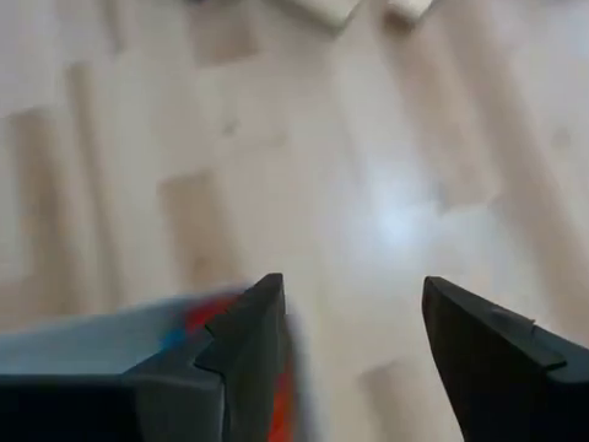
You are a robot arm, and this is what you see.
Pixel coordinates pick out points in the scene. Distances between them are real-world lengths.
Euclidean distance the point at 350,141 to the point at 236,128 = 78mm
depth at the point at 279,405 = 236mm
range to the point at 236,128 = 274mm
